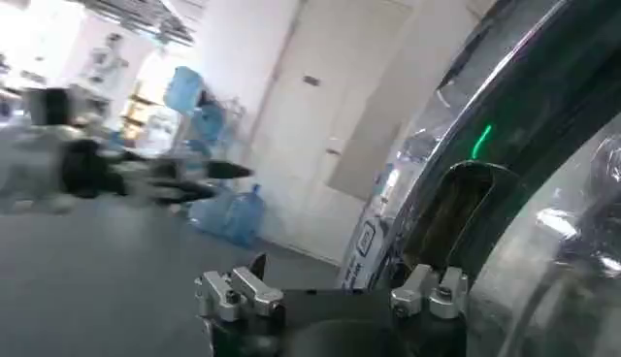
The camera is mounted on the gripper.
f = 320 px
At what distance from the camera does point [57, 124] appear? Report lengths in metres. ~0.322 m
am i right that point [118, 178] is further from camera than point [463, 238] yes
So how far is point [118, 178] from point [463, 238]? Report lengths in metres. ~0.320 m
